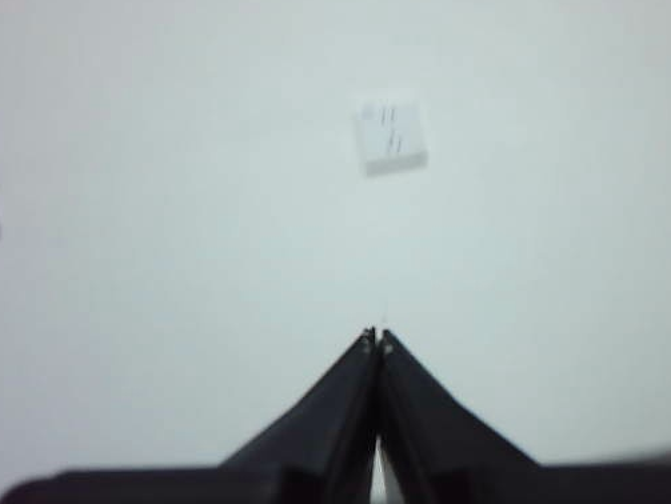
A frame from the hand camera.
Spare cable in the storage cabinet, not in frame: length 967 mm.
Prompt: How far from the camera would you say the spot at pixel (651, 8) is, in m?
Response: 0.80 m

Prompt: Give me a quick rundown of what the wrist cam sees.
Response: A blurry view of a plain, pale surface with a small white square block on it, above the middle of the frame. The block has a few short dark marks on its face. Dark gripper fingers come up from the bottom edge.

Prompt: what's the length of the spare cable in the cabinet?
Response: The spare cable is 967 mm long.

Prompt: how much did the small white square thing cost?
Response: Can't tell from a photo.

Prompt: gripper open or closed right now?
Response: It looks closed, with the tips together or nearly touching.

